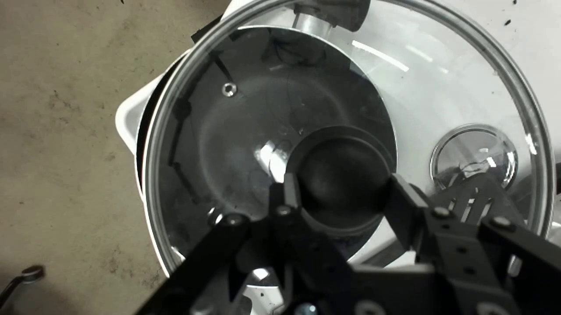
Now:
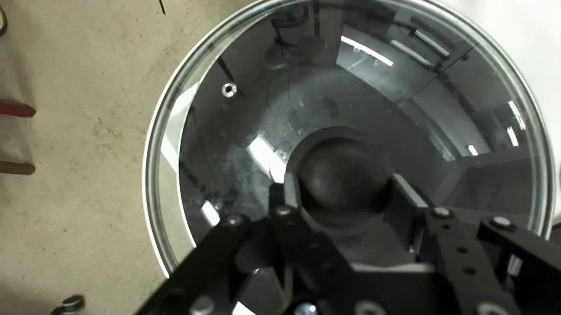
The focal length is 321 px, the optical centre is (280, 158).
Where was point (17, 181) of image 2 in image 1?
out of view
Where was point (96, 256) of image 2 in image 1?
[55, 227]
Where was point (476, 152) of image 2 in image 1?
hidden
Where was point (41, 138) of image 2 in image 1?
out of view
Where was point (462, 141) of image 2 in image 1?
hidden
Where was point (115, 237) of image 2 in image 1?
[74, 210]
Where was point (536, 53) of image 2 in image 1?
[418, 72]
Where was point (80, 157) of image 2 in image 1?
[35, 129]
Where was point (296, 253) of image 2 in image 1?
on the gripper
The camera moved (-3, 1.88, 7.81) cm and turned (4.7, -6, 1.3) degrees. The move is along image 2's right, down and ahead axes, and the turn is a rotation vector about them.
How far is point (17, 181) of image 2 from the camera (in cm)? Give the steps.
In image 1: out of view, so can't triangulate
Estimated depth ≈ 127.9 cm
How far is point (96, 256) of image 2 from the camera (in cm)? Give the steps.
In image 1: (55, 227)
Lens distortion: small
Corrected for the turn = (55, 227) rotated by (-4.7, 6, -1.3) degrees = (100, 254)
Disparity in x = 100 - 96 = 4 px, too small to triangulate
Estimated depth ≈ 124.4 cm
